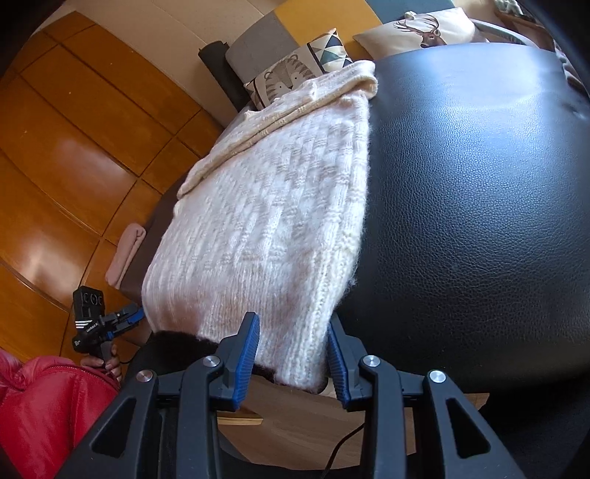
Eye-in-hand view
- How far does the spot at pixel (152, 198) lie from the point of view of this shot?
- 41.2 in
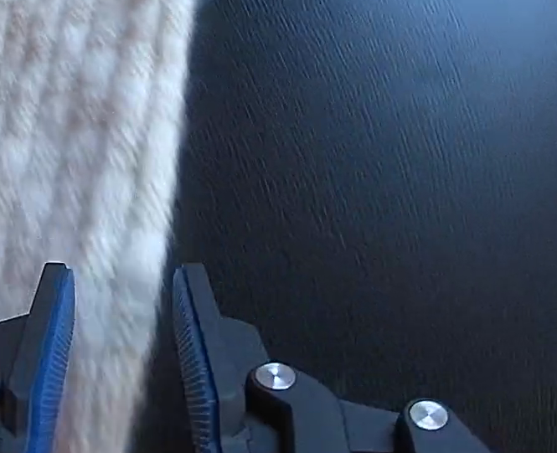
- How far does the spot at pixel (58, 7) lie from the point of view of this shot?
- 7.4 in
